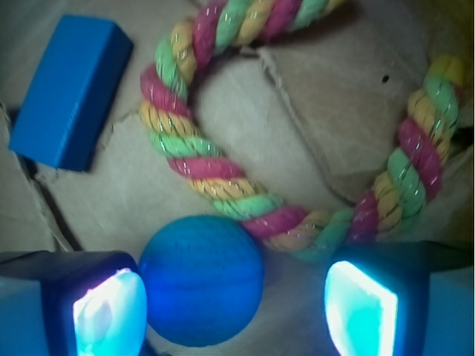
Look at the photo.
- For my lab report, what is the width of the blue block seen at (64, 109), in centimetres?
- About 3.2 cm, judging by the image.
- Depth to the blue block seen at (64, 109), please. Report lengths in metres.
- 0.090 m, roughly.
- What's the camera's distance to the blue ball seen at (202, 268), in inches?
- About 2.6 in.
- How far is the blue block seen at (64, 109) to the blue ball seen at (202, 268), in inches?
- About 3.1 in.
